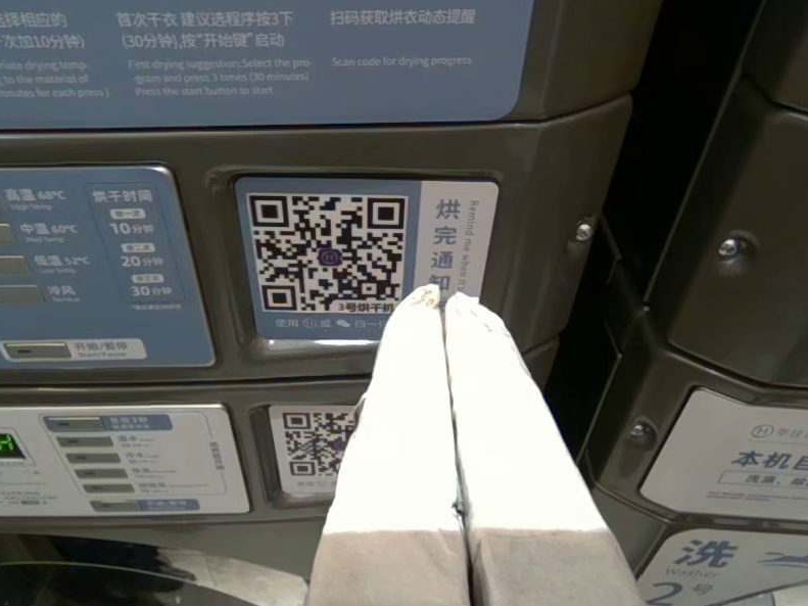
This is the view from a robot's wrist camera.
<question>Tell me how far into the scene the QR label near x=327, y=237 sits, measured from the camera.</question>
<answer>10.4in.</answer>
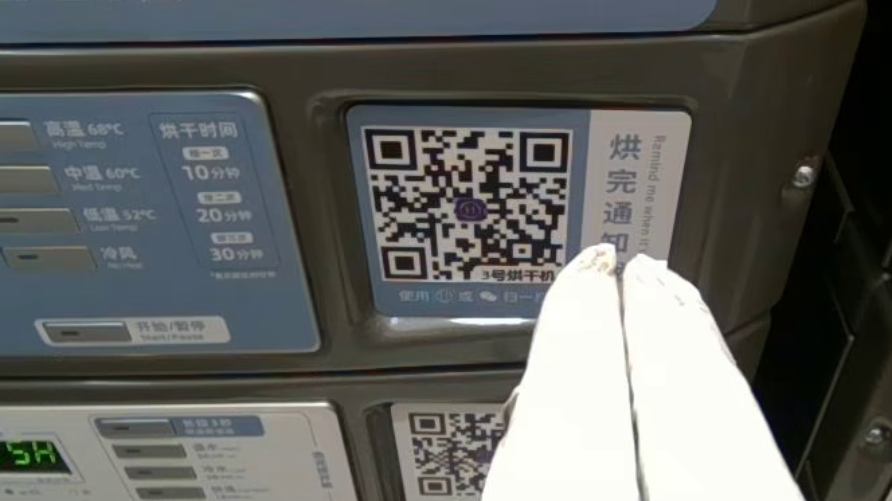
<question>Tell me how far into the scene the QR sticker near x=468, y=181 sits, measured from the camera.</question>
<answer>10.4in.</answer>
